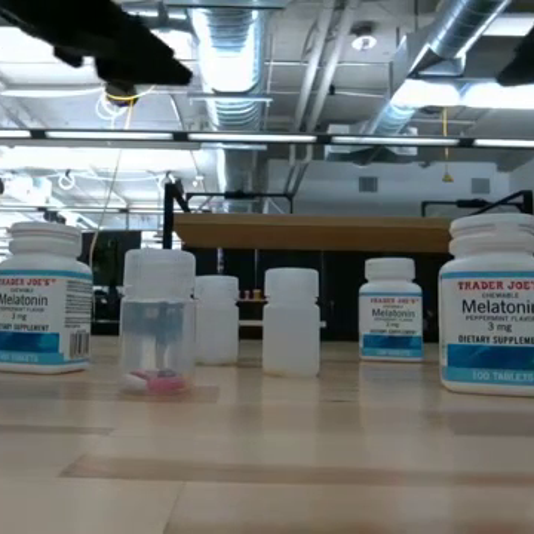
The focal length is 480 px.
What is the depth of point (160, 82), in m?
0.392
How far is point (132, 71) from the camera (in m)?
0.399
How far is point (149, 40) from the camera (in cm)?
33.4
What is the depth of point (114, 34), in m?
0.333
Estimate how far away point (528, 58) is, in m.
0.396
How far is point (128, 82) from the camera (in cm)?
40.3
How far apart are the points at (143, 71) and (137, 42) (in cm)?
6.3
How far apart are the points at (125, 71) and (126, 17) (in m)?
0.074
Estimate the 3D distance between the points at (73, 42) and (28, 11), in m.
0.032
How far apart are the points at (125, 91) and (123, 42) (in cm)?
12.3
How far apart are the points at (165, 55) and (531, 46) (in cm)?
26.3
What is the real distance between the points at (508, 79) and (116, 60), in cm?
30.8
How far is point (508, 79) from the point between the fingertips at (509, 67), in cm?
2.0
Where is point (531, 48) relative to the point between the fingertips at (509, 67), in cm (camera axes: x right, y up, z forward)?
0.3, 0.4, -2.4
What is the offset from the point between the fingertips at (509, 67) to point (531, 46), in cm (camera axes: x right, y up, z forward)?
0.3, 0.5, -2.4
